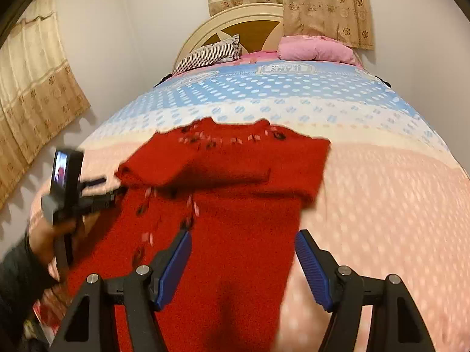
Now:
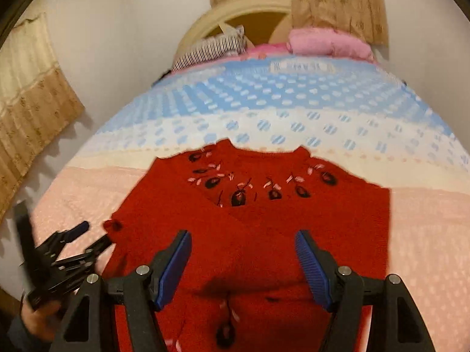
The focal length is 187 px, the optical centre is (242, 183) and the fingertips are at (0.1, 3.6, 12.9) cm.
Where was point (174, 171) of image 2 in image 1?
[169, 138]
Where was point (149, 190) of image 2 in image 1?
[149, 149]
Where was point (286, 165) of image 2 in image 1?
[248, 130]
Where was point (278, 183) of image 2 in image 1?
[240, 139]
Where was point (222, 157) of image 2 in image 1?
[205, 127]
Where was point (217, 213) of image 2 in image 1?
[195, 155]
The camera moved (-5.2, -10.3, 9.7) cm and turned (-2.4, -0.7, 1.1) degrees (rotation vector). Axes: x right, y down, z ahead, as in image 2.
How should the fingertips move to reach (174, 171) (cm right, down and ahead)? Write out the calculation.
Match in image 1: (169, 138)
Lens distortion: too large to triangulate
Depth by eye ≈ 32.5 cm
Right of the camera ≈ -12.2 cm
Down from the camera ≈ -2.4 cm
Offset = (right, down, depth) - fingertips = (-12.2, -2.4, 32.5) - (0.1, 3.6, 12.9) = (-12.3, -6.0, 19.6) cm
Would the fingertips close on that exact spot? no
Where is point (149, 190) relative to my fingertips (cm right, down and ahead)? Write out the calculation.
Match in image 1: (149, 149)
Lens distortion: too large to triangulate
Depth by eye ≈ 28.8 cm
Right of the camera ≈ -15.6 cm
Down from the camera ≈ 1.2 cm
Offset = (right, down, depth) - fingertips = (-15.6, 1.2, 28.8) - (0.1, 3.6, 12.9) = (-15.7, -2.4, 15.9) cm
Would the fingertips close on that exact spot? no
